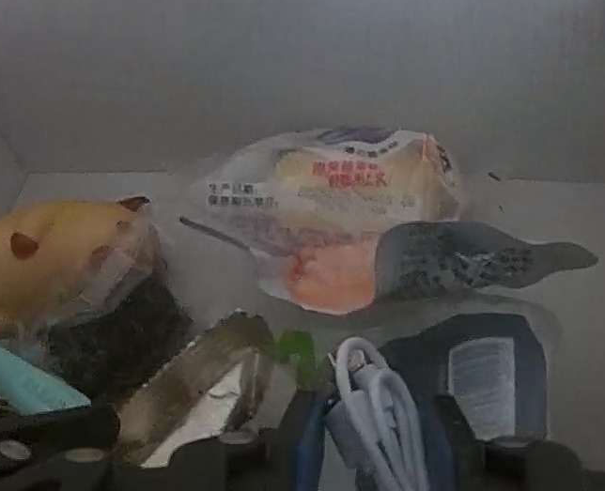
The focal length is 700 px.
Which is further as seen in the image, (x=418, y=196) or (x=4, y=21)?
(x=4, y=21)

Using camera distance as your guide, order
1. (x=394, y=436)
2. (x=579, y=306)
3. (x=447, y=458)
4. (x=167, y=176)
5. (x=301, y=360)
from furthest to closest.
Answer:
1. (x=167, y=176)
2. (x=579, y=306)
3. (x=301, y=360)
4. (x=394, y=436)
5. (x=447, y=458)

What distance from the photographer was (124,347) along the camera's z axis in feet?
0.71

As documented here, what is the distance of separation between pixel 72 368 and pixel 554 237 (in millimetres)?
176

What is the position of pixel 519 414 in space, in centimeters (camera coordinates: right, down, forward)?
(5.1, 4.1, 15.8)

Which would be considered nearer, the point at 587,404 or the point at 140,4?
the point at 587,404

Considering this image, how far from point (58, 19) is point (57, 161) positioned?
8.7 cm

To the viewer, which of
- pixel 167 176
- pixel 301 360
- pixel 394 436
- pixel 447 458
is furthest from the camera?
pixel 167 176

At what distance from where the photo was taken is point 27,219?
24.2cm

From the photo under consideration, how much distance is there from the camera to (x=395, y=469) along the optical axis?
0.426ft

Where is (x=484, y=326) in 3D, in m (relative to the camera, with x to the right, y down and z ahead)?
(0.048, 0.021, 0.180)

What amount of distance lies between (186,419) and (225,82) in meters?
0.13

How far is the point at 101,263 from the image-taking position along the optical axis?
0.770ft

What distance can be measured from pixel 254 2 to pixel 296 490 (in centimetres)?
17.2

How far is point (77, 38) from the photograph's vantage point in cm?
24.9

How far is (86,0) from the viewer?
0.23m

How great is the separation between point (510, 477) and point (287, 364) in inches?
3.87

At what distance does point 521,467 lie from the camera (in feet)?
0.30

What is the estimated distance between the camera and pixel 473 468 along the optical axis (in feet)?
0.32

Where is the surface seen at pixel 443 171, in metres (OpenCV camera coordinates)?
(0.042, -0.022, 0.205)

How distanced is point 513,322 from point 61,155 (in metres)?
0.22

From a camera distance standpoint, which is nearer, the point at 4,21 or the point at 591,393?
the point at 591,393

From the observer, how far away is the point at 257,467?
0.10 meters
